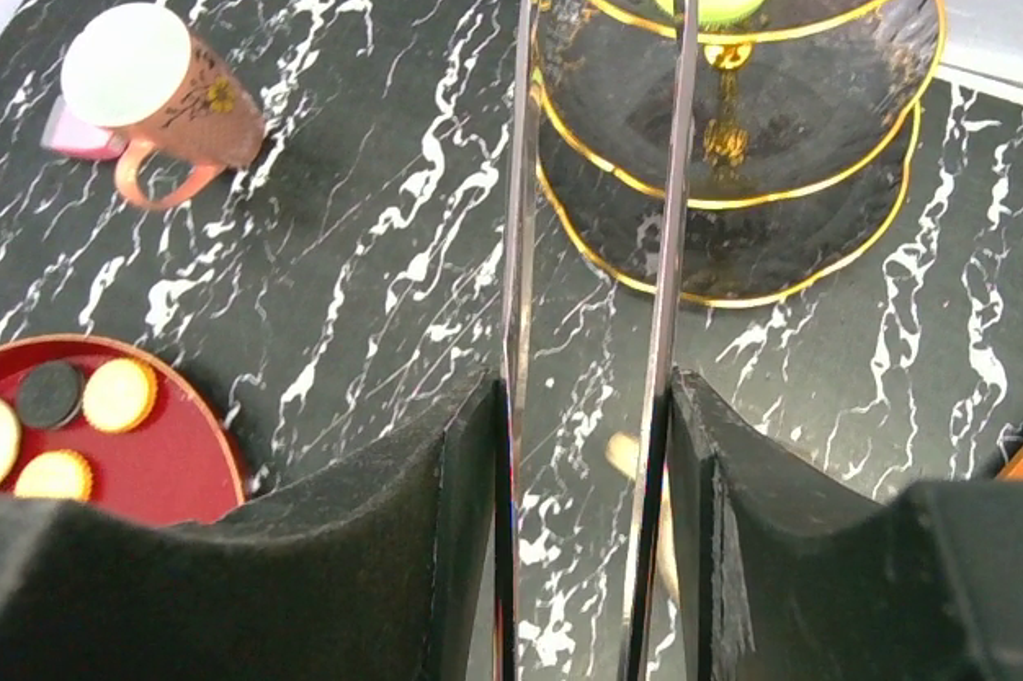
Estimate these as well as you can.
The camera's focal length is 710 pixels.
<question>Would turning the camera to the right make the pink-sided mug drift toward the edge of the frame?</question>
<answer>yes</answer>
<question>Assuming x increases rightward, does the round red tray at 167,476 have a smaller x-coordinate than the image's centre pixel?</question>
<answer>yes</answer>
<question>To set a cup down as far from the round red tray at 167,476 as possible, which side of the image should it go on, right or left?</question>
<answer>right</answer>
